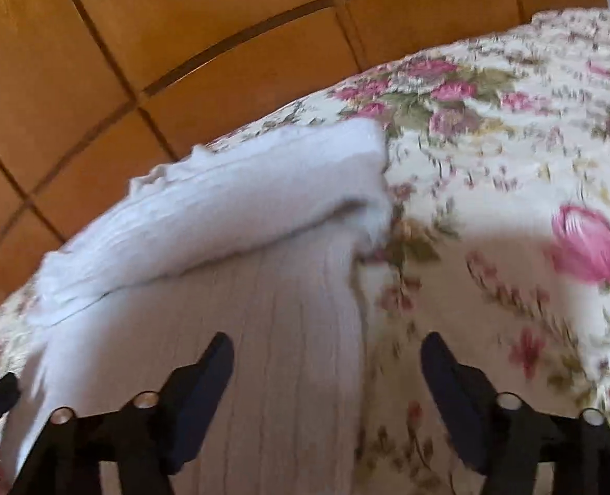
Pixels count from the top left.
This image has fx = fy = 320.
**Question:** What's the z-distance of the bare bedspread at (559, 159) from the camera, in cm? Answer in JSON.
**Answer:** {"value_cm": 16.4}

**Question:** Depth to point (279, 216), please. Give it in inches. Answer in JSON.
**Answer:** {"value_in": 8.0}

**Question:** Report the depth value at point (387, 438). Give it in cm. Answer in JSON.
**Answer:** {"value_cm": 10.6}

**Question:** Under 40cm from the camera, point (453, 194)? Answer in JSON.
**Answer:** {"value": true}

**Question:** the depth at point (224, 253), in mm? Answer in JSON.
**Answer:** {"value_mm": 216}

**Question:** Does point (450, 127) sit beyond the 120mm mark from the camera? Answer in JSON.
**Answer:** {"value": true}

